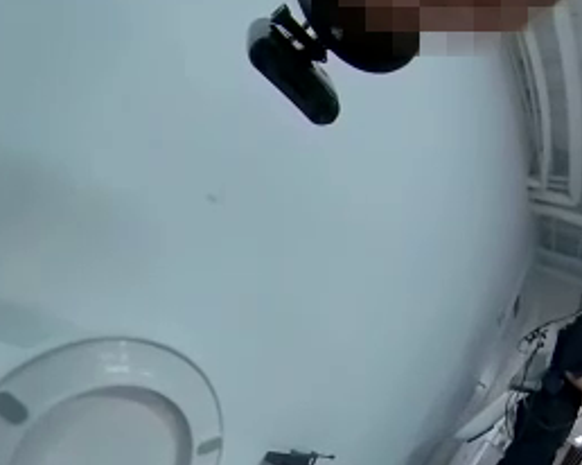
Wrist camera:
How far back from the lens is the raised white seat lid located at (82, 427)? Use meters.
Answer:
0.263
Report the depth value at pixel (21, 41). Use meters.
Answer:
0.356
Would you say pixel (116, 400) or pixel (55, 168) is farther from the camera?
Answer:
pixel (55, 168)
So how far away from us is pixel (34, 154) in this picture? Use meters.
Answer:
0.385
